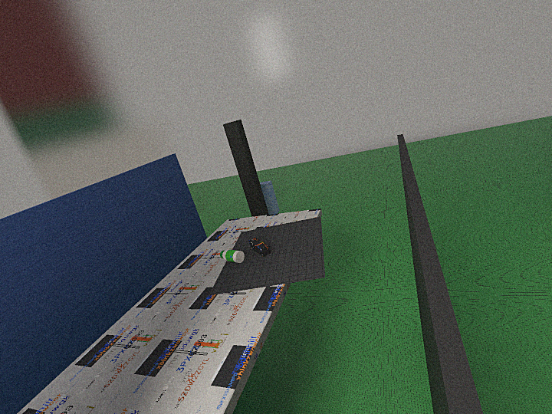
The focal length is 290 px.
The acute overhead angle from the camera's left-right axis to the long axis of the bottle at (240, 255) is 36°.
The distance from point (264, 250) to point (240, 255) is 8.9 centimeters.
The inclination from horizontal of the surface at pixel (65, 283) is 90°.
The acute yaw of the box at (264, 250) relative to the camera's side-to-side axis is 61°.
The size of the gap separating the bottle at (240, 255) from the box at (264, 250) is 4.8 centimeters.
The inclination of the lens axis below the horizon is 19°.
